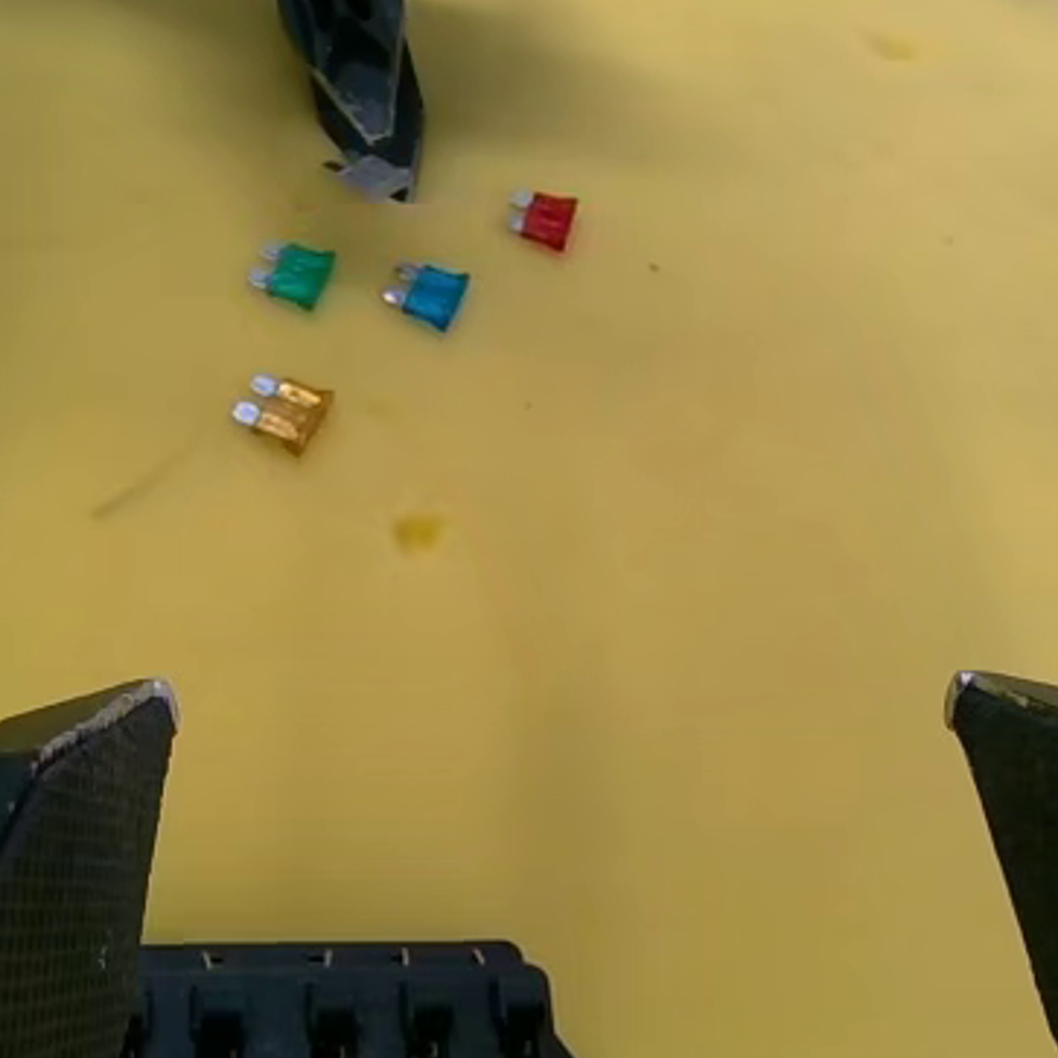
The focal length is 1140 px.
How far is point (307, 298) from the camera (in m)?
0.28
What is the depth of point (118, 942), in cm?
8.9
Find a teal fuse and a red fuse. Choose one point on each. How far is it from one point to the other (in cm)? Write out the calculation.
Teal fuse: pixel (426, 290), depth ~ 29.1 cm
Red fuse: pixel (543, 217), depth ~ 31.4 cm
Gap across the image ~ 4.1 cm
Depth gap = 31.4 - 29.1 = 2.3 cm
Distance = sqrt(gap across the image**2 + depth gap**2) = sqrt(4.1**2 + 2.3**2) = 4.7 cm
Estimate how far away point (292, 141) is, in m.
0.31
